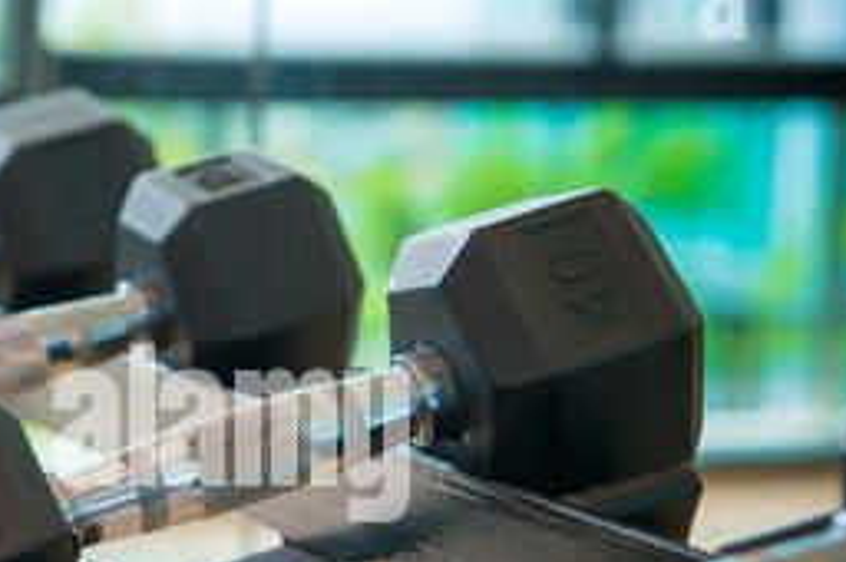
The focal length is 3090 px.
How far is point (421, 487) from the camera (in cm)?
92.1
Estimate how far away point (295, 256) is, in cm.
109.2
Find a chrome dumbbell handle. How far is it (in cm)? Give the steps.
Location: (256, 451)
Endpoints: (67, 514), (444, 388)
Size in the image = √((444 − 67)² + (514 − 388)²) = 397 px
Actual size ≈ 11.8 cm
Distance from the camera = focal length × actual size / size in the image = 3090 × 11.8 / 397 = 91.8 cm
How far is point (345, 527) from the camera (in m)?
0.976
